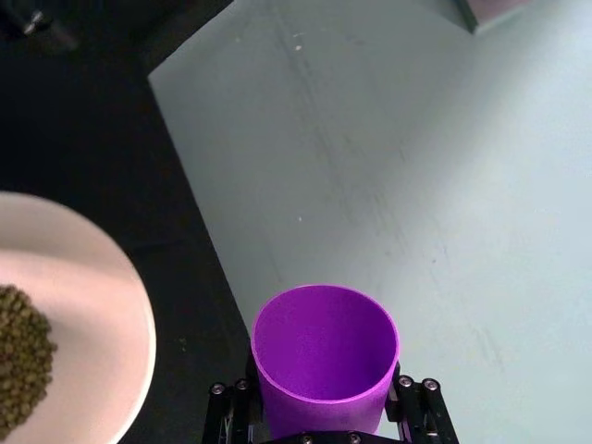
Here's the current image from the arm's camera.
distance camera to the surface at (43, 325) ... 8.8 in.
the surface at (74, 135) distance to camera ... 13.2 in.
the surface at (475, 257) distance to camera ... 25.8 in.
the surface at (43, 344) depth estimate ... 8.8 in.
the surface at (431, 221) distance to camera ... 26.5 in.
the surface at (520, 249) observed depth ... 25.0 in.
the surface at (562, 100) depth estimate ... 24.1 in.
